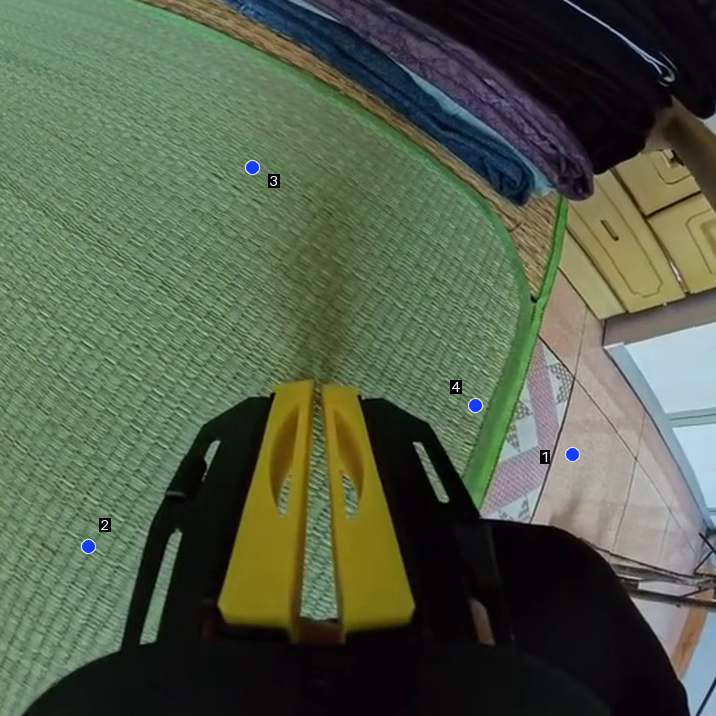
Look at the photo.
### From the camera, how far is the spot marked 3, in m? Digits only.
0.299

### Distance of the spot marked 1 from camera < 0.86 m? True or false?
false

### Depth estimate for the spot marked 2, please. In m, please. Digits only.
0.185

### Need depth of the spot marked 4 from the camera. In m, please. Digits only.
0.336

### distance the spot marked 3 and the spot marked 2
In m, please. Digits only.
0.324

